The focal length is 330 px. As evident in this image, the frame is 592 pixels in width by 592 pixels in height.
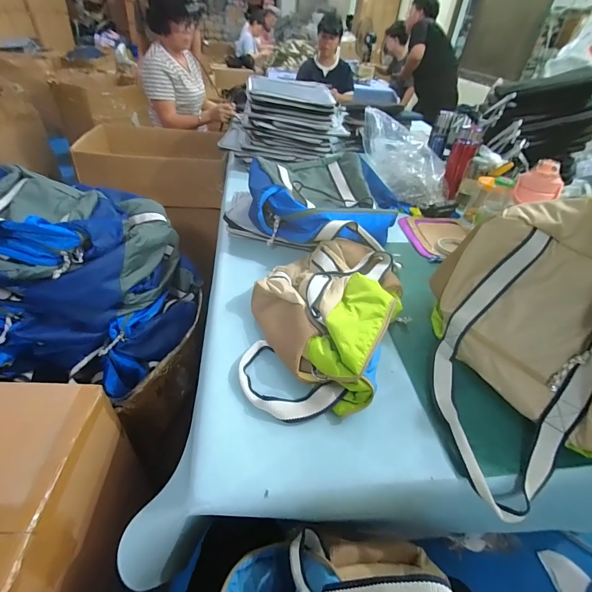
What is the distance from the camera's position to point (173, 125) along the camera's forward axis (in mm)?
1586

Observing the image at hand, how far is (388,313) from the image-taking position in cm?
52.5

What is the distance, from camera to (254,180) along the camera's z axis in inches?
30.38

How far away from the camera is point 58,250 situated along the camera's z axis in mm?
664

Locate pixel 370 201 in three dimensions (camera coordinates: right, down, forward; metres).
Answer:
(0.189, -0.238, 0.827)

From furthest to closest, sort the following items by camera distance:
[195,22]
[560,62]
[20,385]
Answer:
[560,62] > [195,22] > [20,385]

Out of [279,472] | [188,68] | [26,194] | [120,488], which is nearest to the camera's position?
[279,472]

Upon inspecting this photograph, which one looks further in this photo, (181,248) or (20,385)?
(181,248)

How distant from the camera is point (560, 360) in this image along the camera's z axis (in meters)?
0.467

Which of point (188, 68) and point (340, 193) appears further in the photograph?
point (188, 68)

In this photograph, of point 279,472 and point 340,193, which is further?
point 340,193

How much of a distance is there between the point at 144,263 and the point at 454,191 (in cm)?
95.8

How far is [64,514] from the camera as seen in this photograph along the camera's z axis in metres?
0.432

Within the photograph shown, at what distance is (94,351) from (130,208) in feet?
1.284

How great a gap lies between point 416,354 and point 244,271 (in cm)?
39.9

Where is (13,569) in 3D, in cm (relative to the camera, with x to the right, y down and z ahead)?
(-31.0, 30.1, 36.0)

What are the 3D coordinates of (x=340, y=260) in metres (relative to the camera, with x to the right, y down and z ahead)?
(0.094, -0.075, 0.697)

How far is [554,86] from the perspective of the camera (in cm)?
91.4

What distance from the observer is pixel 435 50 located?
198.7 cm

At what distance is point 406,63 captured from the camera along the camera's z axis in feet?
6.946

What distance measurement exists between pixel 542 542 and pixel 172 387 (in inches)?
48.98

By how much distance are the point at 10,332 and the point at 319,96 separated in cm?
108.6

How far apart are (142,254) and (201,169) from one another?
76.9 cm
